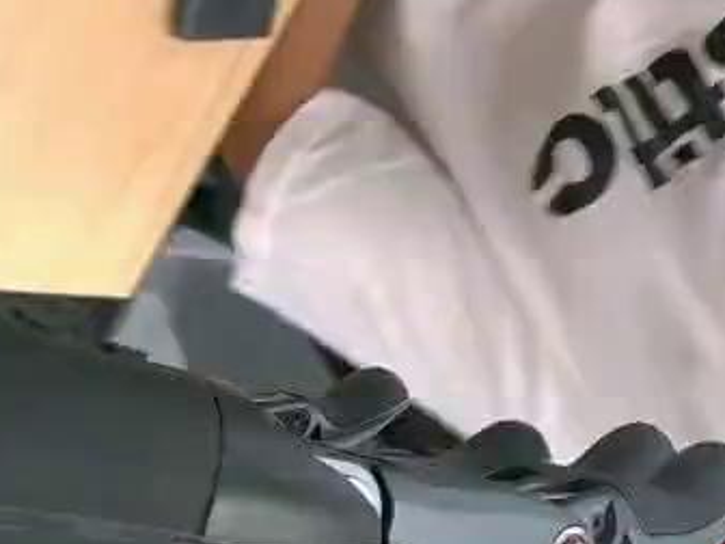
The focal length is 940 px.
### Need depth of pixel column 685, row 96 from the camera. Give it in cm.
63.8 cm

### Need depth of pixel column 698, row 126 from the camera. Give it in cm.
63.0 cm

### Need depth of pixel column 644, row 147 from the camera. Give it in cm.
63.2 cm

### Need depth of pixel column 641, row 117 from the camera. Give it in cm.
63.9 cm

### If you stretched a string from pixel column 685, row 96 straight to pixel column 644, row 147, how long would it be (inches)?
2.0 in

